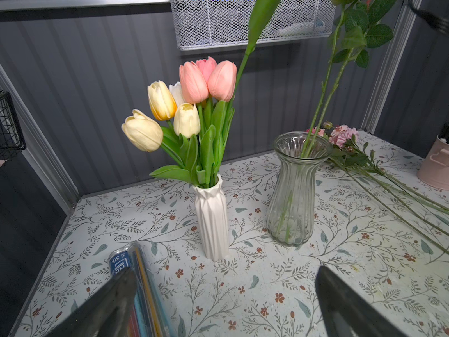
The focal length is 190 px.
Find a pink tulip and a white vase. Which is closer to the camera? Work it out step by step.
Pink tulip: pixel (220, 83), depth ~ 22.4 cm
White vase: pixel (211, 207), depth ~ 31.8 cm
Depths: 22.4 < 31.8
Closer: pink tulip
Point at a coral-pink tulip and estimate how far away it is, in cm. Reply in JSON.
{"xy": [205, 65], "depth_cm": 23.8}
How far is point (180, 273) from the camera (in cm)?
38.6
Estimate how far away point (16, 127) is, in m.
0.285
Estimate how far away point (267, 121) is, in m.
0.694
